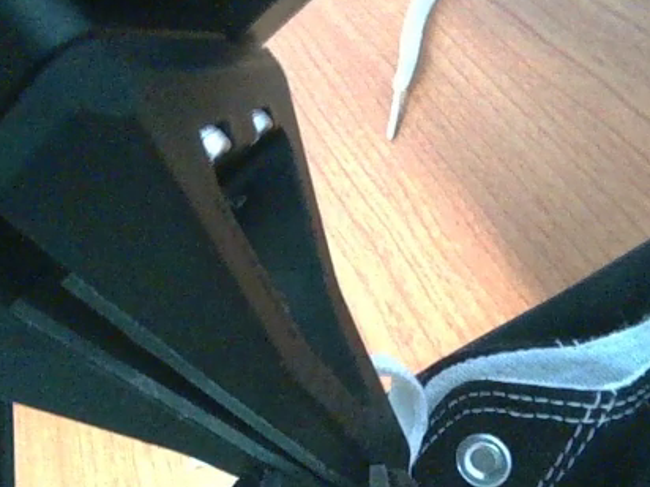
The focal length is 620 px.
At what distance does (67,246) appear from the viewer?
0.066 metres

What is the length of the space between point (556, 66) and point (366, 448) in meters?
0.155

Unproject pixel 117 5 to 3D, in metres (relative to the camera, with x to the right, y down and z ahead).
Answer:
(-0.023, -0.026, 0.069)

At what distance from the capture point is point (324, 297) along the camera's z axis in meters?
0.107

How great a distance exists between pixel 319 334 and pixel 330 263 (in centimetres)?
1.3

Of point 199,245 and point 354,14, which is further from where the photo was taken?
point 354,14

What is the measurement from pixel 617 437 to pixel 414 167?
12.8 cm

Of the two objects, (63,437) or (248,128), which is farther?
(63,437)

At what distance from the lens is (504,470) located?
0.360 ft

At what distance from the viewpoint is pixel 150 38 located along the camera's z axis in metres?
0.070

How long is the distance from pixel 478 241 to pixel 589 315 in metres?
0.068

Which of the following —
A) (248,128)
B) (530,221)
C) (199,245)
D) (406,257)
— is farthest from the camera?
(406,257)

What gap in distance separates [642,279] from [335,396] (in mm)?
72

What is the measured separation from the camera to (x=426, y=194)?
21.0cm

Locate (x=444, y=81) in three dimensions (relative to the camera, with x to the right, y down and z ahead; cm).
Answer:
(4.3, -5.8, 22.7)

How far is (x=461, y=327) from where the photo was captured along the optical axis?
7.14 inches

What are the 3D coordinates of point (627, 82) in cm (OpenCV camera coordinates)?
(8.8, -4.7, 18.4)

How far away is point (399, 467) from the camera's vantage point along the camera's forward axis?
0.099 metres

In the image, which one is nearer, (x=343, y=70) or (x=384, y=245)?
(x=384, y=245)

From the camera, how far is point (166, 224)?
0.066 meters

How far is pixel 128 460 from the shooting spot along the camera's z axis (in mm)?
241

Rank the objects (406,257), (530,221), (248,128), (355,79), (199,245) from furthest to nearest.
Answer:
(355,79) > (406,257) > (530,221) > (248,128) > (199,245)
